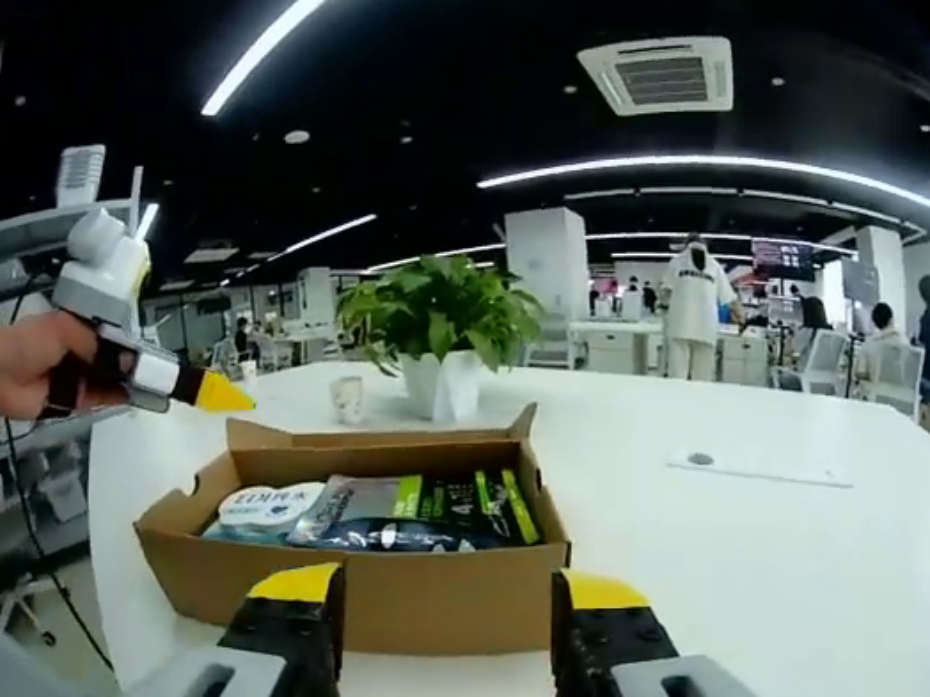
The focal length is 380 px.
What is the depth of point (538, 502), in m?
0.24
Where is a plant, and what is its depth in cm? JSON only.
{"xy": [437, 305], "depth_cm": 62.3}
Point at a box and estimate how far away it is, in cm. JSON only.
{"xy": [481, 602], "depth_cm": 18.0}
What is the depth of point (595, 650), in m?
0.06
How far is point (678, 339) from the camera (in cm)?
230.9
